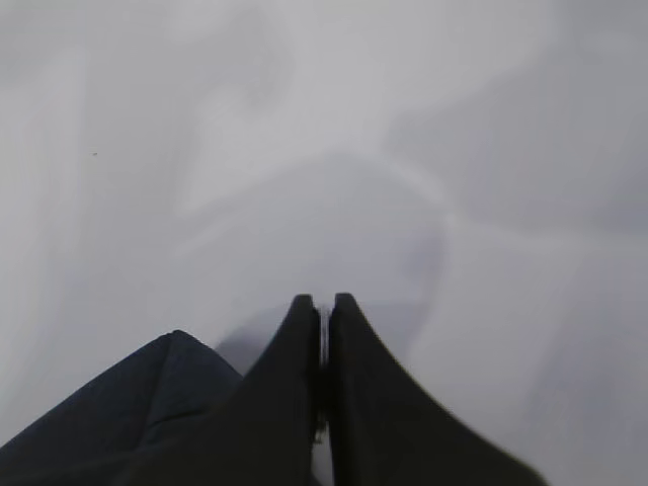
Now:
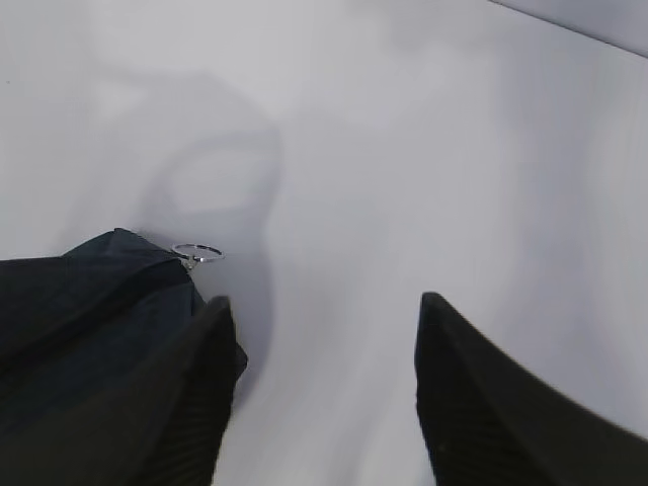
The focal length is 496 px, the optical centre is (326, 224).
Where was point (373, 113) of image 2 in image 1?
[531, 164]
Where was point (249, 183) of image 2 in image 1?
[356, 260]
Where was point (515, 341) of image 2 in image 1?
out of view
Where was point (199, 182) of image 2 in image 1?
[293, 259]
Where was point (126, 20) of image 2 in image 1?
[223, 77]
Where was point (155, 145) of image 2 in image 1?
[244, 214]
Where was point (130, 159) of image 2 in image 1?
[214, 231]
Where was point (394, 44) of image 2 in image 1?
[557, 72]
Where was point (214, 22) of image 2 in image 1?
[320, 70]
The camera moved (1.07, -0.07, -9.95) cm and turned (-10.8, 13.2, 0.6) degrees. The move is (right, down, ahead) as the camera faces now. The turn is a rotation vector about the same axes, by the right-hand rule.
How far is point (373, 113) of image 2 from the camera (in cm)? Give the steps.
Same point in image 1: (531, 164)
Lens distortion: small
With the camera's turn undone = (531, 164) rotated by (10.8, -13.2, -0.6) degrees = (411, 71)
Parallax in y = 71 − 113 = -42 px
Pixels from centre = 71 − 224 = -153 px
Depth = (focal length × move down − pixels from centre × move ahead) / parallax = (496 × (-0.07) − (-153) × (-9.95)) / (-42) = (-34.72 − 1522.35) / (-42) = -1557.07 / (-42) = 37.1 cm
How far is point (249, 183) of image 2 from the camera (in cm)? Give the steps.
Same point in image 1: (356, 260)
Lens distortion: small
With the camera's turn undone = (356, 260) rotated by (10.8, -13.2, -0.6) degrees = (240, 166)
Parallax in y = 166 − 183 = -17 px
Pixels from centre = 166 − 224 = -58 px
Depth = (focal length × move down − pixels from centre × move ahead) / parallax = (496 × (-0.07) − (-58) × (-9.95)) / (-17) = (-34.72 − 577.1) / (-17) = -611.82 / (-17) = 36.0 cm
